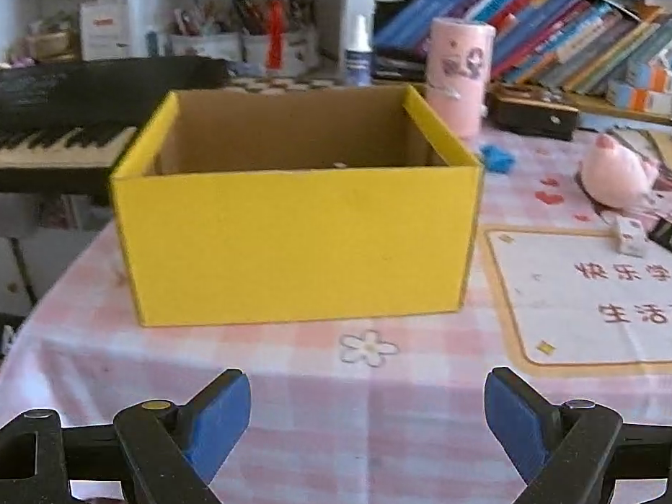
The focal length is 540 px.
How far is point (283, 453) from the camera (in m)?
0.377
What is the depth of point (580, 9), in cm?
81.4
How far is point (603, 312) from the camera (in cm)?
40.9
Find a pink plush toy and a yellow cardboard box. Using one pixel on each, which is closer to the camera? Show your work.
Pink plush toy: pixel (617, 179), depth ~ 53.9 cm
Yellow cardboard box: pixel (313, 205), depth ~ 33.4 cm
Compare the depths: 33.4 < 53.9
Closer: yellow cardboard box
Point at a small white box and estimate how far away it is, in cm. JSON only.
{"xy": [104, 35], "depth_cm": 88.7}
